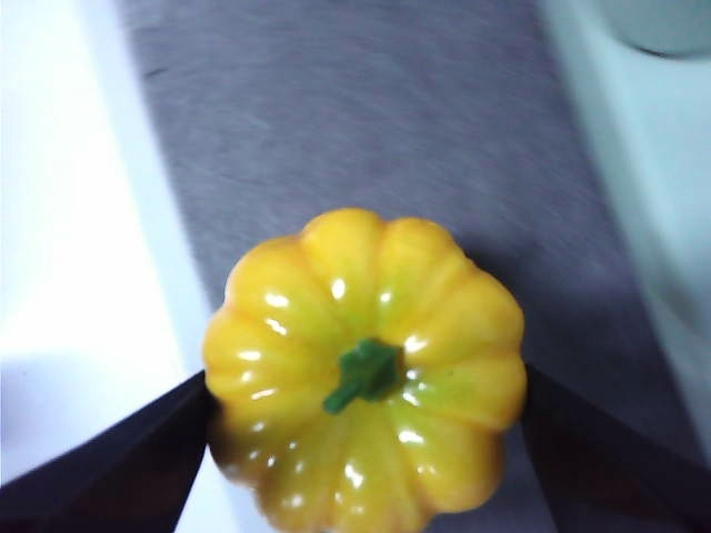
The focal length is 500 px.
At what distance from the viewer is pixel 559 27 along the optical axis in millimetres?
151

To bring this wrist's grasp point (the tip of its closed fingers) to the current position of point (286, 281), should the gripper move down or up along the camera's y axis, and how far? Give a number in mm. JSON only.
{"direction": "up", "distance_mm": 26}

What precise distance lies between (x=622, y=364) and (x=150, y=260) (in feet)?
0.607

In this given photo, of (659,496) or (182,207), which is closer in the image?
(659,496)

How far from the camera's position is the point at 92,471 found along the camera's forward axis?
78 millimetres

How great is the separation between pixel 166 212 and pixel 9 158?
0.250ft

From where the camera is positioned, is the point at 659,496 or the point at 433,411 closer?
the point at 659,496

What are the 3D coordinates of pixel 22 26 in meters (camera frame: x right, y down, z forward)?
(-0.150, -0.105, 0.219)

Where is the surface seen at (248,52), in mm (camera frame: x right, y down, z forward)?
(-47, -86, 205)

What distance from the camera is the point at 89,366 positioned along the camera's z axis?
0.205m

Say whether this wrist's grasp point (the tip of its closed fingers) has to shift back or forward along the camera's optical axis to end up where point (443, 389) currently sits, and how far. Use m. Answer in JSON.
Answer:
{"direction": "back", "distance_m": 0.026}

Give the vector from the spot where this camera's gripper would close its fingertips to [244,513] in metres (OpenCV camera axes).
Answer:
(-0.047, 0.066, 0.069)

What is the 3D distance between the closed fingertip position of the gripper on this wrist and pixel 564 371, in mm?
94

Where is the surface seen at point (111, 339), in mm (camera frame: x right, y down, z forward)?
(-103, 30, 205)

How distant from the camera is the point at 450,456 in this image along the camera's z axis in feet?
0.305

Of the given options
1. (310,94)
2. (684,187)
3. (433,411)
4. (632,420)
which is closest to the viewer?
(433,411)

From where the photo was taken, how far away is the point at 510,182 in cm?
18.9

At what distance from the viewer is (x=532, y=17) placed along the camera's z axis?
0.191 m

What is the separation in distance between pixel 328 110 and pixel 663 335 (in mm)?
142

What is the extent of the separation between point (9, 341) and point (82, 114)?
10.0 cm

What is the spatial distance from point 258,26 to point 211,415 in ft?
0.535

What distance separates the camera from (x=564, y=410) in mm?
98

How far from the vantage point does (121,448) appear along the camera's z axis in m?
0.085

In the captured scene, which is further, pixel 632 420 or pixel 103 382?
pixel 103 382

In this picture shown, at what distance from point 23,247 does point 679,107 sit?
242 millimetres

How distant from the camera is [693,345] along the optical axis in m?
0.131

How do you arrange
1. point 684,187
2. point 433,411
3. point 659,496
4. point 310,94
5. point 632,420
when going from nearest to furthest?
point 659,496 → point 433,411 → point 684,187 → point 632,420 → point 310,94
